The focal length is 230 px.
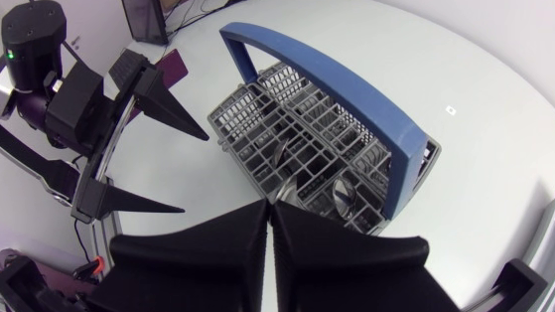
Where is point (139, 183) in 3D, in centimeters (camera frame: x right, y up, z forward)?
(-29.6, -6.2, 42.0)

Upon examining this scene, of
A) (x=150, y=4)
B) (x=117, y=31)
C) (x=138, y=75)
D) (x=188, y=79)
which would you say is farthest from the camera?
(x=117, y=31)

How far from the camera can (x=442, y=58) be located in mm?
343

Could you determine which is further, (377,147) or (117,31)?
(117,31)

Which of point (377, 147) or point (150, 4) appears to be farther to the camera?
point (150, 4)

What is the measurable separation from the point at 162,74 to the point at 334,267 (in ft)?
0.684

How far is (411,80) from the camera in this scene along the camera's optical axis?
0.342 metres

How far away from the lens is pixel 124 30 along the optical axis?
1.661m

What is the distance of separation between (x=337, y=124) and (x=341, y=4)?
539 mm

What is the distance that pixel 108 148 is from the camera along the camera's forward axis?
158mm

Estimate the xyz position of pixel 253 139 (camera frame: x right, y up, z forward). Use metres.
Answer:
(-0.024, 0.017, 0.229)

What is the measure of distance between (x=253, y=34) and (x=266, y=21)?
0.542m

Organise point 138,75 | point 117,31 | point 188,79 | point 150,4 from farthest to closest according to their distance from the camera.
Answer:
point 117,31
point 150,4
point 188,79
point 138,75

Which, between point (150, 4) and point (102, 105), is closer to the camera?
point (102, 105)

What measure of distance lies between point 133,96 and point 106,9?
2.393 m

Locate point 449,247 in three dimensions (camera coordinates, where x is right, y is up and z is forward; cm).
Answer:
(21.9, -12.0, 20.9)

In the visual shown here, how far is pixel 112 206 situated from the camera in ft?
0.477

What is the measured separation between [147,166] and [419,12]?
0.782 m

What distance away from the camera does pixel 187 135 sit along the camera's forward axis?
44.0cm

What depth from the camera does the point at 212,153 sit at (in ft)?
1.296

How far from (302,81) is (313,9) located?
46.7cm

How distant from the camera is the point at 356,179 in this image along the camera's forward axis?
0.571 ft

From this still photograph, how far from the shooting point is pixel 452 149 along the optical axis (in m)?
0.264
